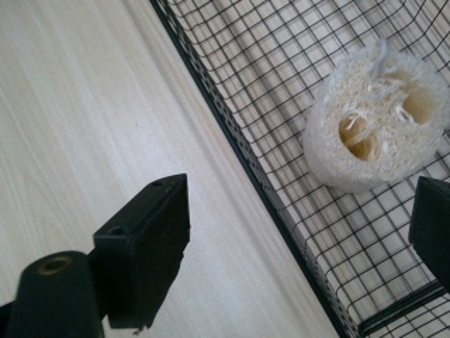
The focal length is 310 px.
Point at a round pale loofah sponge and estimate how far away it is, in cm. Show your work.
Pixel: (380, 109)
Edge pixels: (318, 93), (433, 153)
Apparent span = √((433 − 318)² + (153 − 93)²) = 130 px
Actual span ≈ 5.9 cm
Distance from the camera = focal length × actual span ÷ apparent span = 310 × 5.9 ÷ 130 = 14.1 cm
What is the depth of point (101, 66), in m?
0.248
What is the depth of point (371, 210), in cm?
21.0
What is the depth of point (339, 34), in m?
0.224
